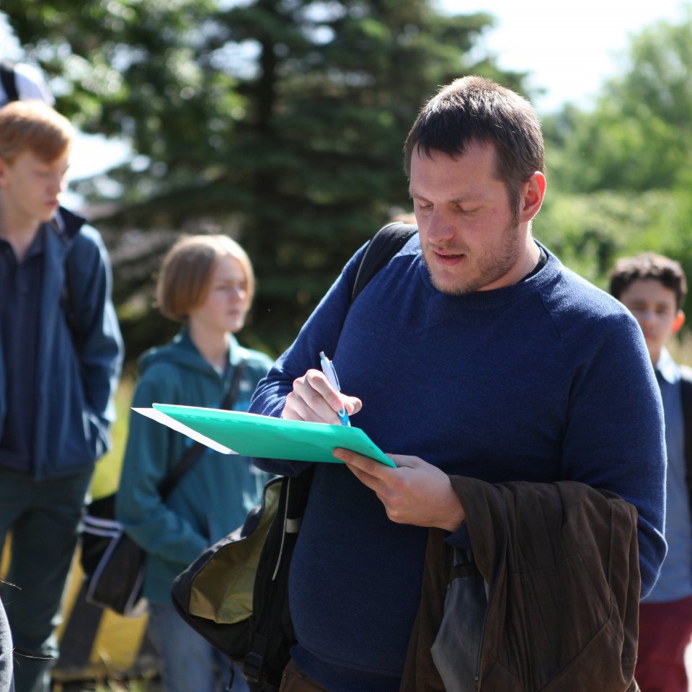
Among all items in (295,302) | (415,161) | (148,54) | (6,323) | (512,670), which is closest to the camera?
(512,670)

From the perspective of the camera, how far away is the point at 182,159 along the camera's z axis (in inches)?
822

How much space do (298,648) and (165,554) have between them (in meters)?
1.39

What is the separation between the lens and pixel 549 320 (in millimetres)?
2098

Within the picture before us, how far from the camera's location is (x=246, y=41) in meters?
21.7

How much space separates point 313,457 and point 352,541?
31cm

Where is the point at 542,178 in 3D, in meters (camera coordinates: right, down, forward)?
(0.48, -0.41, 2.19)

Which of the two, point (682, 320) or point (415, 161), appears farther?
point (682, 320)

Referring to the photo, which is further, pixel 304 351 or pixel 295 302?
pixel 295 302

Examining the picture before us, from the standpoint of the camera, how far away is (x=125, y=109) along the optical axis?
1627cm

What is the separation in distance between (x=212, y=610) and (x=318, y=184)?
18.3 metres

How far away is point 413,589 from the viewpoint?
7.02 ft

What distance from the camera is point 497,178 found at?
6.88ft

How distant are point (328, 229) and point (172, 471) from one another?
16.6 metres

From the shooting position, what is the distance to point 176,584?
8.25 ft

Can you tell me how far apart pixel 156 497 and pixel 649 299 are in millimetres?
2327

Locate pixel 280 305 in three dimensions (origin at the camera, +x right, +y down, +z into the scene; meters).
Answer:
(-1.48, -0.93, 20.61)

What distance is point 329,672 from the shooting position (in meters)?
2.27

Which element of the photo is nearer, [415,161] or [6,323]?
[415,161]

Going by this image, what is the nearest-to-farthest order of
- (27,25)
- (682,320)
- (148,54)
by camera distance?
(682,320) < (27,25) < (148,54)

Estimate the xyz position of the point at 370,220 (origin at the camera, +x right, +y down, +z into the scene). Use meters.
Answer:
(0.54, -2.81, 20.39)

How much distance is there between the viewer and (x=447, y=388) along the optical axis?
213 cm

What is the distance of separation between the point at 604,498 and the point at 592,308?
0.44 metres
